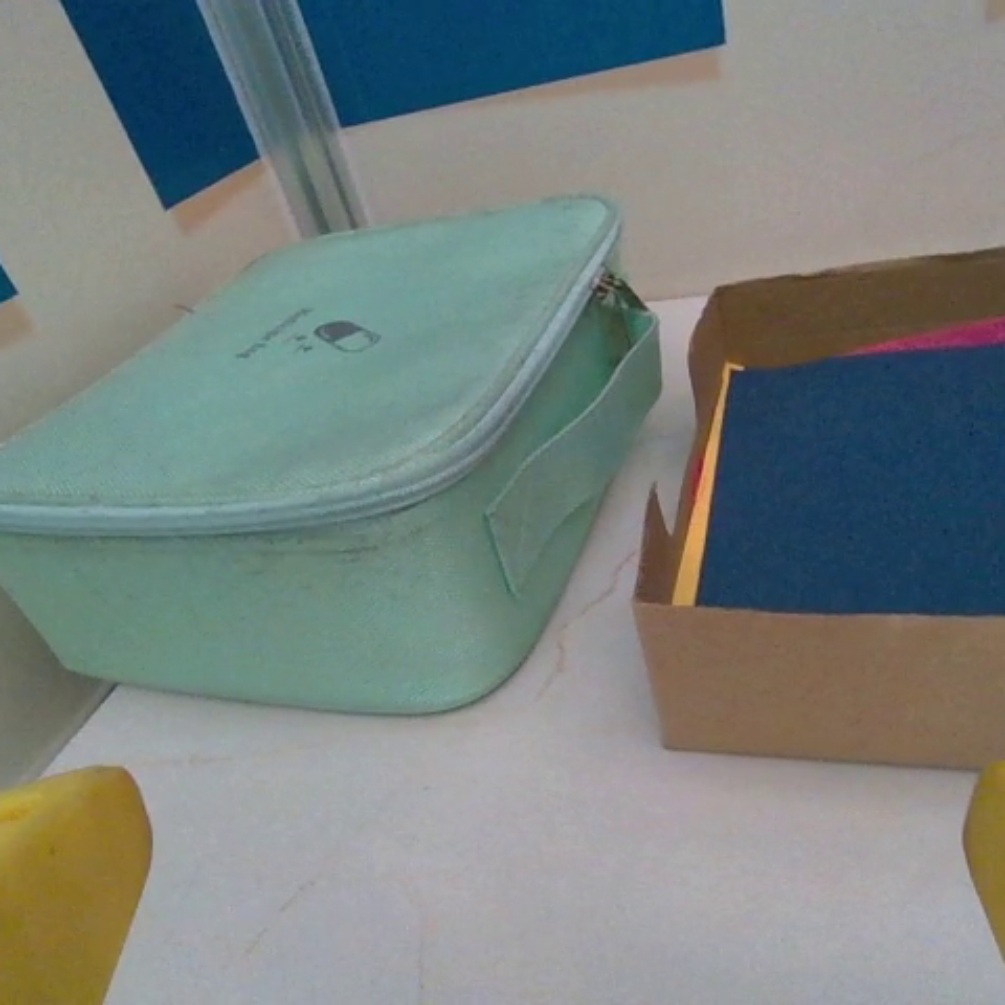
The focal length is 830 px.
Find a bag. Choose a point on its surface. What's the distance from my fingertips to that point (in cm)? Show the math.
Where the fingertips would meet: at (553, 807), depth ≈ 9.4 cm
Bag: at (325, 501), depth ≈ 23.3 cm
Ahead = object depth - fingertip depth = 23.3 - 9.4 = 13.9 cm
Right of the fingertips ≈ -6.2 cm
Down from the fingertips ≈ -3.5 cm
Total distance = sqrt(ahead^2 + right^2 + down^2) = sqrt(13.9^2 + (-6.2)^2 + (-3.5)^2) = 15.6 cm
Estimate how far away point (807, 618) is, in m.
0.195
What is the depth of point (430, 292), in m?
0.365
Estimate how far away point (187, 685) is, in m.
0.305
